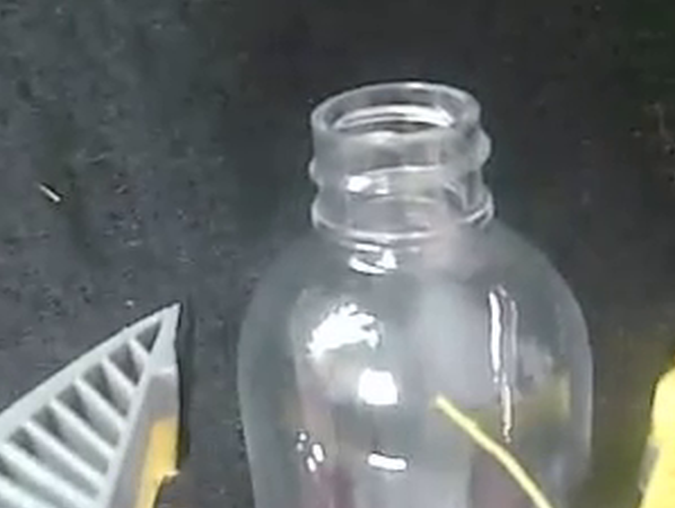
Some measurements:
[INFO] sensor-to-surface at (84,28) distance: 127 millimetres.
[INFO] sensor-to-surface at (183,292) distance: 144 millimetres.
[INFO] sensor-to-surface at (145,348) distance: 124 millimetres.
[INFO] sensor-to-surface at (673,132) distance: 129 millimetres.
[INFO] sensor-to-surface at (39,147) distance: 135 millimetres.
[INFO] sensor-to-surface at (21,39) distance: 128 millimetres.
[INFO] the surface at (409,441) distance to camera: 112 millimetres.
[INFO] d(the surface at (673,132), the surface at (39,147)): 82 millimetres.
